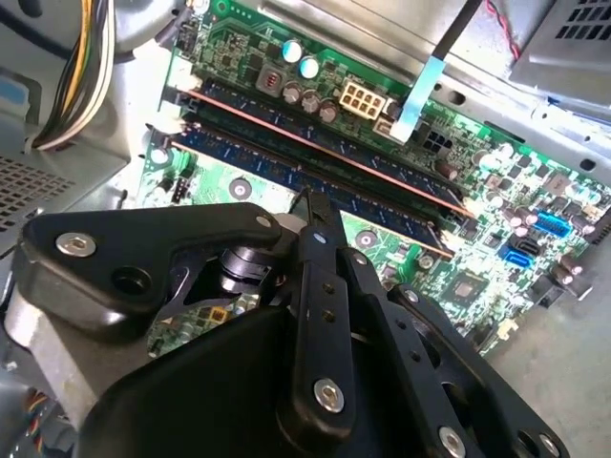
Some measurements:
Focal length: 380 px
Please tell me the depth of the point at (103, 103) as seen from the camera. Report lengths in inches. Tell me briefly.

The camera sees the point at (103, 103) at a depth of 7.4 in.

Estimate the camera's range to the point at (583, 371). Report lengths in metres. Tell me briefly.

The point at (583, 371) has a depth from the camera of 0.196 m.

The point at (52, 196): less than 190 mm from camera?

yes

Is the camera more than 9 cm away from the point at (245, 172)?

yes

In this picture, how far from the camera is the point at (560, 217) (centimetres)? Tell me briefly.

In camera coordinates, the point at (560, 217) has a depth of 20.7 cm.

